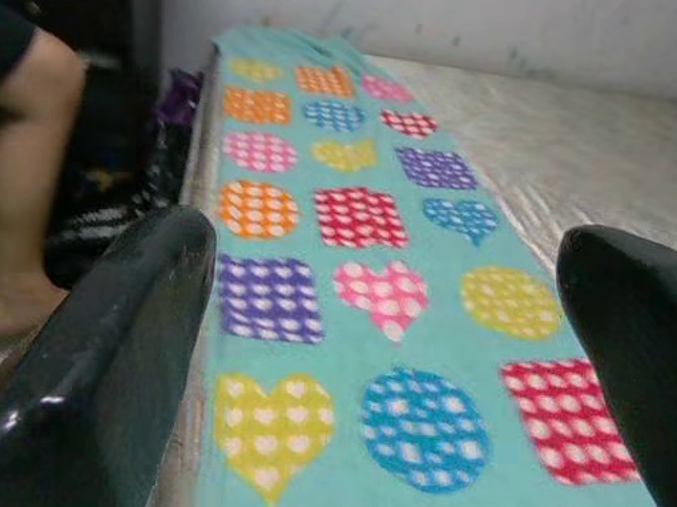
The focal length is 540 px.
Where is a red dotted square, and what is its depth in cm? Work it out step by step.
Location: (568, 422)
Edges: (542, 361), (594, 482)
Size in pixels = sqrt((594 - 542)^2 + (482 - 361)^2) = 132 px
Physical size ≈ 13.8 cm
Depth = focal length * physical size / size in pixels = 540 * 13.8 / 132 = 56.5 cm
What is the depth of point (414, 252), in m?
0.75
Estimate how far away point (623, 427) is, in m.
0.08
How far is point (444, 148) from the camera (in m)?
1.05
